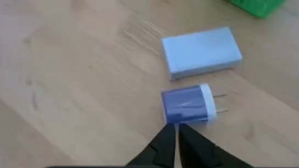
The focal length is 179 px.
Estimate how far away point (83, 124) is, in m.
0.143
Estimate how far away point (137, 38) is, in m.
0.168
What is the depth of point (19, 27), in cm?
16.9
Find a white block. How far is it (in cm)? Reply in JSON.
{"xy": [202, 52], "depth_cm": 14.6}
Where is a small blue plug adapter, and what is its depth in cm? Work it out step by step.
Position in the image: (189, 105)
Edges: (165, 109), (214, 100)
Size in the image = sqrt((214 - 165)^2 + (109 - 100)^2) = 50 px
Real size ≈ 3.5 cm
Distance from the camera = focal length * real size / size in the image = 179 * 3.5 / 50 = 12.5 cm
